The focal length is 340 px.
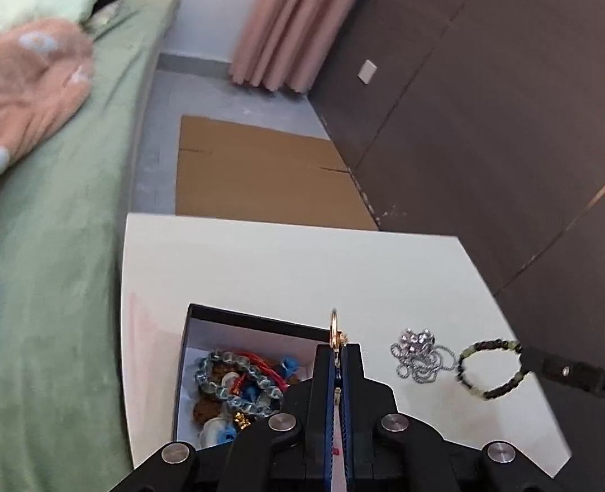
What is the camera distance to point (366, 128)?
4.219 feet

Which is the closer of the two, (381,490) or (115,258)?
(381,490)

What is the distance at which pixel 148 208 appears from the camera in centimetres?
88.5

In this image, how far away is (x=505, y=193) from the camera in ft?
2.447

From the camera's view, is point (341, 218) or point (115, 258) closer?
point (115, 258)

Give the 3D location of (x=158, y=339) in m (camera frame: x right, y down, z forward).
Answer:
(-0.107, 0.067, 0.232)

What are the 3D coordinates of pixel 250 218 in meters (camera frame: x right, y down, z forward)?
(-0.152, -0.079, 0.999)

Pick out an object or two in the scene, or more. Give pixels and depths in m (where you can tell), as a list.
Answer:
- dark wall panel (556, 100): 0.601 m
- white table (277, 262): 0.327 m
- silver chain necklace (419, 355)
- black jewelry box (243, 323): 0.212 m
- green sheet (70, 223): 0.264 m

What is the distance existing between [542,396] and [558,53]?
0.789 m

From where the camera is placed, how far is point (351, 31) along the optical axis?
1.406 m

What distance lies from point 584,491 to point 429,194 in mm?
941

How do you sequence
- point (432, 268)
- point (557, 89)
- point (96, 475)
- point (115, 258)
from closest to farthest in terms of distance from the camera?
point (96, 475) < point (115, 258) < point (432, 268) < point (557, 89)

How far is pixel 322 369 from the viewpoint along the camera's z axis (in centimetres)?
10.7

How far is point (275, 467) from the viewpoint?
0.224ft

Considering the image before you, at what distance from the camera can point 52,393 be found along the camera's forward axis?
0.564 ft

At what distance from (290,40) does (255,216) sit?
36.00 inches

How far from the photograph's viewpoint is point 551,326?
0.609 m

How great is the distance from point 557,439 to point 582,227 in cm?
49.0
